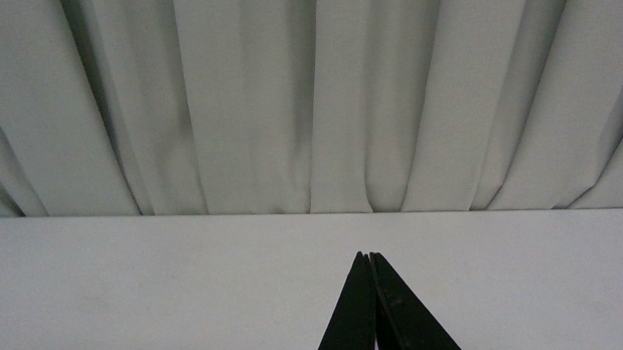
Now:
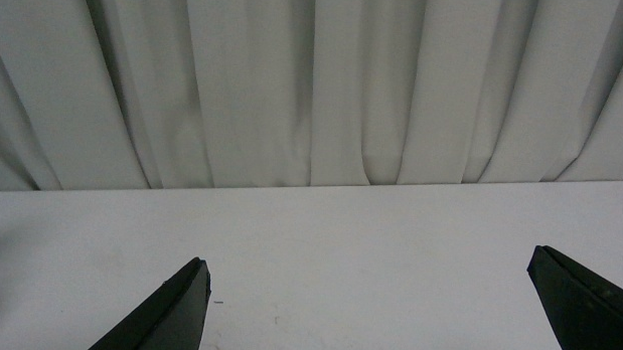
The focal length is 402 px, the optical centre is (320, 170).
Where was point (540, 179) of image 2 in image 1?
[553, 207]
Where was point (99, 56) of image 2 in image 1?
[82, 80]
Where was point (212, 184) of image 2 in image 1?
[207, 211]
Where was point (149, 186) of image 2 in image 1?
[140, 213]
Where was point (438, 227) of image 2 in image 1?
[445, 262]
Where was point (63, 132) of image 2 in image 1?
[46, 157]
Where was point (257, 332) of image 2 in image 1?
out of view
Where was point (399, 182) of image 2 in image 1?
[403, 209]
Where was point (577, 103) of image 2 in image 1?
[596, 131]
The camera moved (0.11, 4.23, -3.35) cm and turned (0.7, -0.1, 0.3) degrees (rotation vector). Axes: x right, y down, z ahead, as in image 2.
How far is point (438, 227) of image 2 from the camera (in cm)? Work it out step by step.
Same point in image 1: (445, 262)
Lens distortion: small
Corrected for the turn = (445, 262) rotated by (-0.7, 0.1, -0.3) degrees = (447, 267)
Parallax in y = 267 − 227 = 40 px
Pixels from centre = 267 − 170 = 97 px
Depth = (focal length × move down − pixels from centre × move ahead) / parallax = (402 × 4.23 − 97 × (-3.35)) / 40 = (1700.46 − (-324.95)) / 40 = 2025.41 / 40 = 50.6 cm
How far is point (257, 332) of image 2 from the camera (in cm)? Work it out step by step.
Same point in image 1: out of view, so can't triangulate
Estimated depth ≈ 37.8 cm
